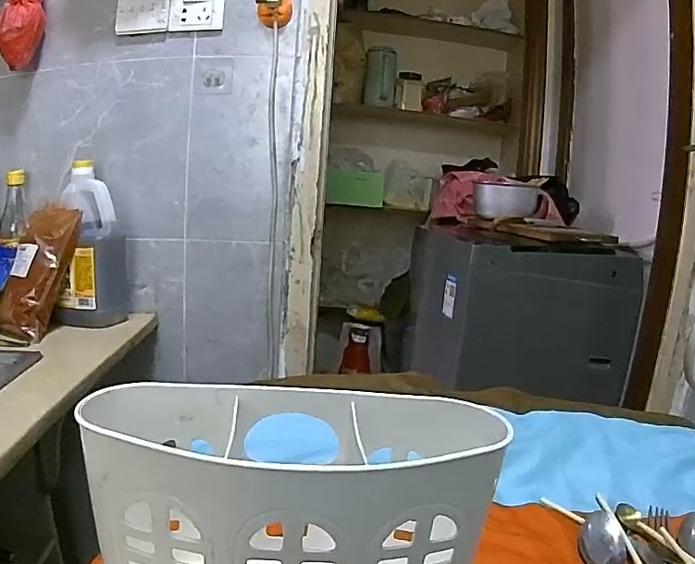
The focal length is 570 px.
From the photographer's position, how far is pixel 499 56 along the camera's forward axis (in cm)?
217.8

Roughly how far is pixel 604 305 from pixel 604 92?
30.79 inches

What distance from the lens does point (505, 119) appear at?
7.139ft

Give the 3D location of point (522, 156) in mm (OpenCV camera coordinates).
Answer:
(669, -509, 2108)

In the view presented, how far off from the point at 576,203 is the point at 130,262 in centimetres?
152.6

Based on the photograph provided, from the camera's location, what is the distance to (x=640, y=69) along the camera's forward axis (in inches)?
54.90

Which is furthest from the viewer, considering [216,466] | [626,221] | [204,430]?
[626,221]

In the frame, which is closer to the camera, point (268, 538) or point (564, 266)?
point (268, 538)

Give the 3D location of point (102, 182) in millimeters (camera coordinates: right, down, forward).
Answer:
(-359, -165, 794)

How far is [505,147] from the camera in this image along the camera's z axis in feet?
7.255

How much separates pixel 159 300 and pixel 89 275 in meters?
0.144

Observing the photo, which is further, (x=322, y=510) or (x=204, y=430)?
(x=204, y=430)

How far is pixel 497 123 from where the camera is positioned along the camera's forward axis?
2.166 m

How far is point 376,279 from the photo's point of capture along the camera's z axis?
7.014ft

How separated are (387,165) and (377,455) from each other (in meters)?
2.024

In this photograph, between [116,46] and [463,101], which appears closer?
[116,46]

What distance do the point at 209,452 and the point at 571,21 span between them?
215.9 cm

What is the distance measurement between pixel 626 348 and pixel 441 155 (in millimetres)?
1139

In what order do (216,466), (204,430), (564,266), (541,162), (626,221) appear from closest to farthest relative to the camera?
1. (216,466)
2. (204,430)
3. (564,266)
4. (626,221)
5. (541,162)

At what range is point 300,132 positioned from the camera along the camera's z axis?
866mm

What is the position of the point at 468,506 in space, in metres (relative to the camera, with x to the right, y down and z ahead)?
(0.053, 0.093, 0.224)

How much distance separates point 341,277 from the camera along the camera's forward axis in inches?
84.91

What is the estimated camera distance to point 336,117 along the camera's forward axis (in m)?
2.160
